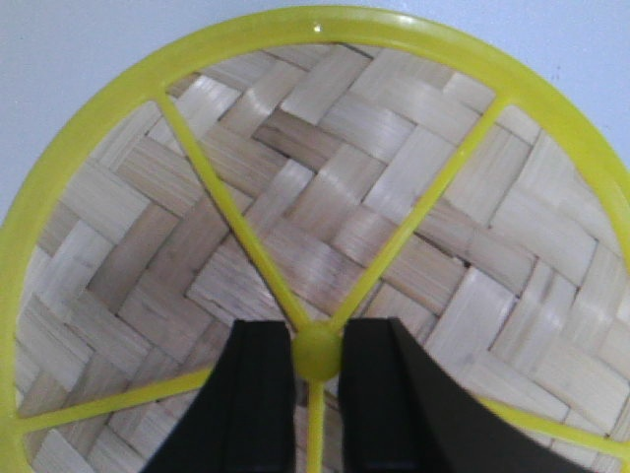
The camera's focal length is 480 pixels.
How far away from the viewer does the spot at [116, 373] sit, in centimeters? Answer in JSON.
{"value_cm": 14.3}

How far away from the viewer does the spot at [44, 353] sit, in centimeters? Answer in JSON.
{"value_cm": 15.1}

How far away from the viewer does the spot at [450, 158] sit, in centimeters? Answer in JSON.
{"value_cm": 15.4}

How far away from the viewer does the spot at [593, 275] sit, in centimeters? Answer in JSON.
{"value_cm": 14.9}

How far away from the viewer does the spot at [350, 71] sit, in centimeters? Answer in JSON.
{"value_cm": 16.9}

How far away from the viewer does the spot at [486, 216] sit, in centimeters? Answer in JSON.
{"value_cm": 14.8}

